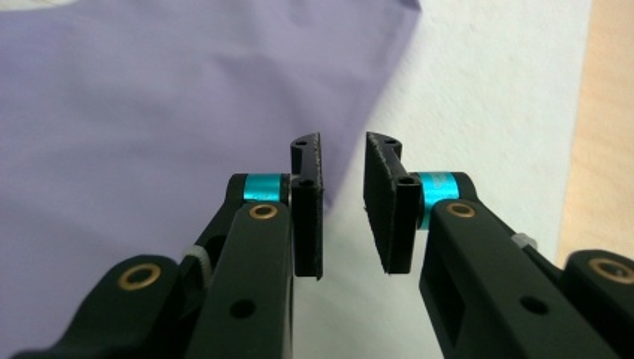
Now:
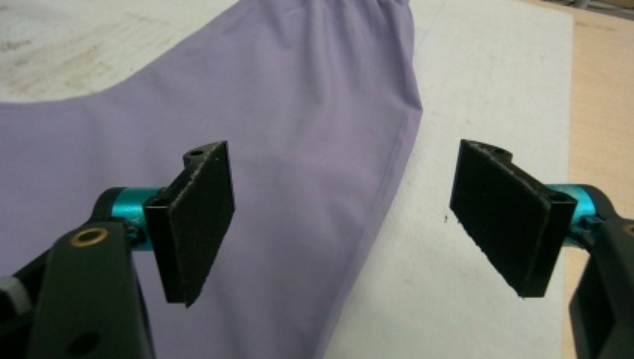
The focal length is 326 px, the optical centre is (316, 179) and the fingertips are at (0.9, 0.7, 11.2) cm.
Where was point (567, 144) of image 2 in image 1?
[583, 50]
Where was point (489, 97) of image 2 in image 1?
[498, 2]
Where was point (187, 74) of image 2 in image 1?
out of view
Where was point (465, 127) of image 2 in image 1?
[468, 33]
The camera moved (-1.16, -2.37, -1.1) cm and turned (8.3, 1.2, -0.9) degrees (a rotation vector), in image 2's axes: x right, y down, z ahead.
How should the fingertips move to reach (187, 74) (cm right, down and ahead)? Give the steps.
In image 1: out of view, so can't triangulate
Estimated depth ≈ 24.2 cm
Right of the camera = (x − centre x) × depth ÷ focal length = (187 − 316) × 24.2 ÷ 326 = -9.6 cm
Down from the camera = (y − centre y) × depth ÷ focal length = (74 − 179) × 24.2 ÷ 326 = -7.8 cm
From the fingertips = (right, down, depth) − fingertips = (-9.6, -7.8, 24.2) − (0.9, 0.7, 11.2) = (-10.5, -8.5, 13.0) cm
Between the fingers? no
